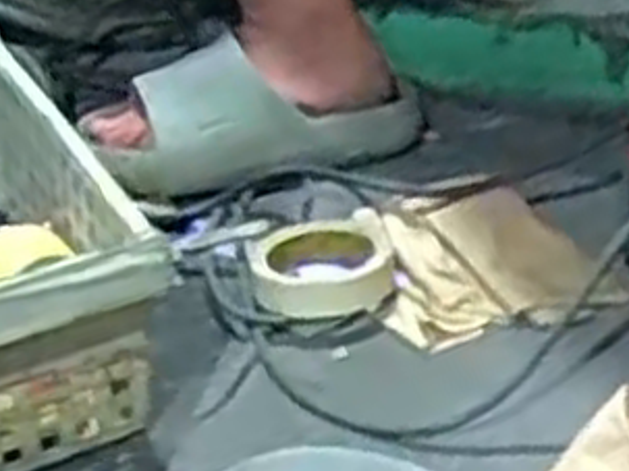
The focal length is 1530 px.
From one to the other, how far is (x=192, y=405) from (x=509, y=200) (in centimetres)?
29.6

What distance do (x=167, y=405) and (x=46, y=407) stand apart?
0.11 metres

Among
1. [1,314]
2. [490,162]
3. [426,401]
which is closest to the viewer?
[1,314]

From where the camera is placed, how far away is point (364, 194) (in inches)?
44.35

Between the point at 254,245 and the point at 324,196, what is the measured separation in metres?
0.08

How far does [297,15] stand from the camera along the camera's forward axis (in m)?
1.22

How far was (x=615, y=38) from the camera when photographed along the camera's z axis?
1263 mm

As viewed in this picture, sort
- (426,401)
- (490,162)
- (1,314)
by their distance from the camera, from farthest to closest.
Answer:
1. (490,162)
2. (426,401)
3. (1,314)

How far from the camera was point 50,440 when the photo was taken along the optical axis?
912 mm

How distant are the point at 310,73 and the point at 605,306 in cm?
30.8

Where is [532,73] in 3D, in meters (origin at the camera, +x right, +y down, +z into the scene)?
(0.177, -0.131, 1.256)

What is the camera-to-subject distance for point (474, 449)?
3.088 ft

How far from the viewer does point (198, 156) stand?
1.16m

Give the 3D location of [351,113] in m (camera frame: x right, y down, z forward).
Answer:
(0.029, -0.095, 1.200)

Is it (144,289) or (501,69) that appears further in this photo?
(501,69)

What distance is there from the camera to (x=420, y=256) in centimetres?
107.4

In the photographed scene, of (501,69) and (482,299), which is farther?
(501,69)

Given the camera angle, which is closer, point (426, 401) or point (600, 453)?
point (600, 453)

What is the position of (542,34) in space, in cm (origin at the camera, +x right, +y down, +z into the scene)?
(18.3, -16.1, 124.4)

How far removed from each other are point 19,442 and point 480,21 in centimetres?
54.1

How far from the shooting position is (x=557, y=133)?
126.8 cm

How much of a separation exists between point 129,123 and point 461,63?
10.81 inches

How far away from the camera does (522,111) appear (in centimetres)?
125.8
